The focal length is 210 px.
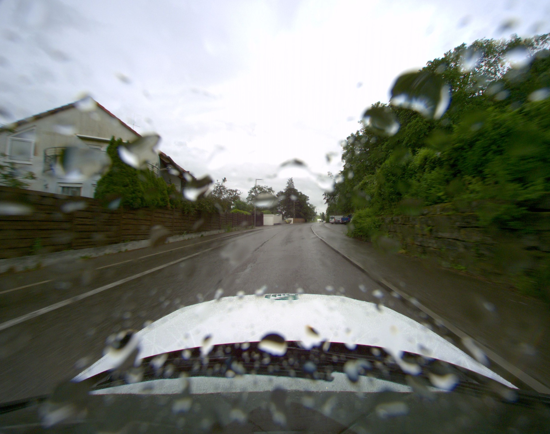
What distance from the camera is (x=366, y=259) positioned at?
6.96 m

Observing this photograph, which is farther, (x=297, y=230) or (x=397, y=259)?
(x=297, y=230)

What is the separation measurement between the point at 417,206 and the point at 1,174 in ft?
47.1

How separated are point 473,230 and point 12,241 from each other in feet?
38.6

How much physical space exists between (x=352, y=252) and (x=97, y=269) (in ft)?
28.2

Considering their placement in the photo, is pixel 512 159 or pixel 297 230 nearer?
pixel 512 159

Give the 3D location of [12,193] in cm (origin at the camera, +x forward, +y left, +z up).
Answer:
(533, 689, 57)

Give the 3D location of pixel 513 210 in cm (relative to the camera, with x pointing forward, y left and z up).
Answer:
(410, -467, 10)

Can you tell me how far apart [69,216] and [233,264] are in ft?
18.1

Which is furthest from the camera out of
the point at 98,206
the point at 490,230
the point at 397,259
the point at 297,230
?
the point at 297,230

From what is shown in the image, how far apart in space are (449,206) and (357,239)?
7.41m

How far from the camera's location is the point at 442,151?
6.88 metres

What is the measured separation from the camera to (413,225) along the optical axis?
310 inches

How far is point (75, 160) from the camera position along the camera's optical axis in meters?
9.96

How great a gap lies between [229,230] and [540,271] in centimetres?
2082

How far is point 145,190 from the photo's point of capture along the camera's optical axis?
989 centimetres

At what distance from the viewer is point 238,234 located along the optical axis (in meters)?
20.4

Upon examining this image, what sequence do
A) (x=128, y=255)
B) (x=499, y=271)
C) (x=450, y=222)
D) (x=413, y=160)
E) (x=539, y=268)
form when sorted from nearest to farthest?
(x=539, y=268) → (x=499, y=271) → (x=450, y=222) → (x=128, y=255) → (x=413, y=160)

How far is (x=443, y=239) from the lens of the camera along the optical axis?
6116mm

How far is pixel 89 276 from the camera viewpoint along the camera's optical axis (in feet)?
18.2

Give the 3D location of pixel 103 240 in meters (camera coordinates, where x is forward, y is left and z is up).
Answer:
(7.89, 6.72, -0.94)

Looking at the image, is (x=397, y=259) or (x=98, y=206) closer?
(x=397, y=259)

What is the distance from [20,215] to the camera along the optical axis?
5.47 m
